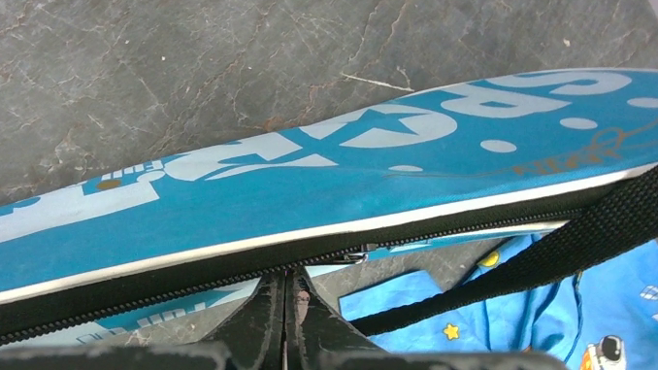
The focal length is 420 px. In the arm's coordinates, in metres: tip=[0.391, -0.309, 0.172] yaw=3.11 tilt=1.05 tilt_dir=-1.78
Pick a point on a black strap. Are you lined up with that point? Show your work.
Black strap: at (649, 206)
Where the gripper would land if it went straight down: (224, 274)
Error right in the picture ≈ 0.105 m
Error up in the picture ≈ 0.018 m
Picture right, in the arm's axes = (cos(yaw), sin(yaw)) = (cos(3.11), sin(3.11)) = (-1.000, 0.032)
Picture up, in the arm's axes = (-sin(yaw), cos(yaw)) = (-0.032, -1.000)
Move = error right × picture right + error up × picture up = 0.105 × (-1.000, 0.032) + 0.018 × (-0.032, -1.000) = (-0.106, -0.015) m
New position = tip + move = (0.391, -0.309) + (-0.106, -0.015) = (0.285, -0.324) m
Length of the move = √((-0.106)² + (-0.015)²) = 0.107 m
Lined up (within 0.02 m)? 0.107 ≥ 0.02, so no
